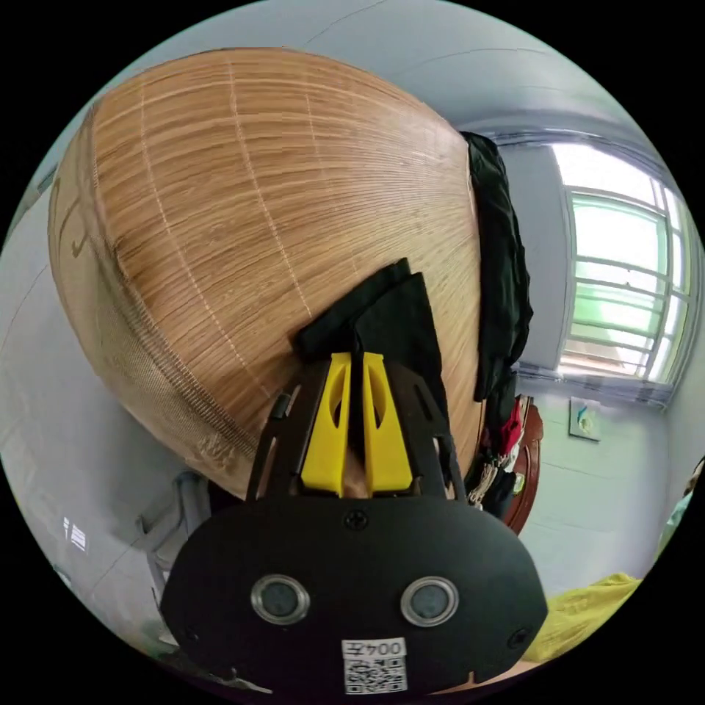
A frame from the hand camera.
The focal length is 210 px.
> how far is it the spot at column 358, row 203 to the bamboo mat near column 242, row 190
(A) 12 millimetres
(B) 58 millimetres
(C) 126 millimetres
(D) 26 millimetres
(C) 126 millimetres
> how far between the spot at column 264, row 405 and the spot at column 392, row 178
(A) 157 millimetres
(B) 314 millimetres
(B) 314 millimetres
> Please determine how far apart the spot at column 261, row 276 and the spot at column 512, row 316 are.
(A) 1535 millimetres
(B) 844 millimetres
(B) 844 millimetres
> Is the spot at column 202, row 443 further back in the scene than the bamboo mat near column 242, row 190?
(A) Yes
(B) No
(A) Yes
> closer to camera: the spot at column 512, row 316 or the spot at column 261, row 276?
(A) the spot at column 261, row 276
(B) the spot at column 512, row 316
(A) the spot at column 261, row 276
